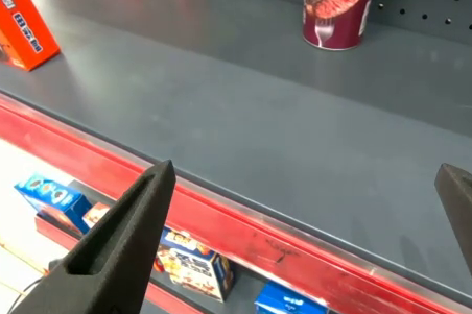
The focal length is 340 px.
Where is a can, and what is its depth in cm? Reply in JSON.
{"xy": [334, 13], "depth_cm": 35.7}
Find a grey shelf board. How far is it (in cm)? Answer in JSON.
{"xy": [319, 130], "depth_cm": 30.7}
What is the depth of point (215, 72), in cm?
35.1
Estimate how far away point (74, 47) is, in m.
0.38
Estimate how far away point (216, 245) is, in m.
0.28
